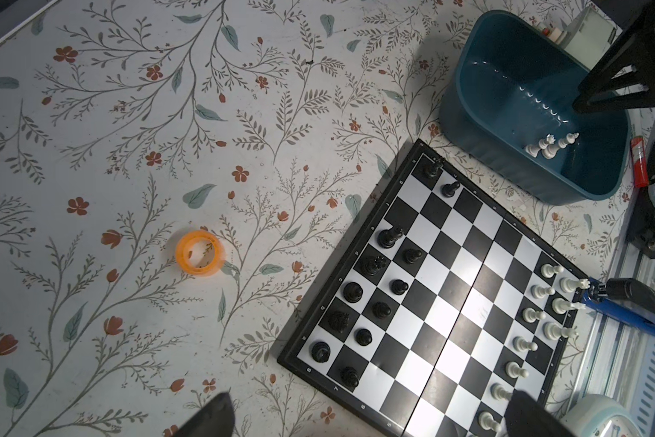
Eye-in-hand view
### After mirroring the image left-to-right, is the floral printed tabletop covering at (165, 110) on the left or right side?
Right.

### If the camera pans steadily, which direction, right or left, makes the black-and-silver checked chessboard at (433, 360) drop out of view soonest?
Left.

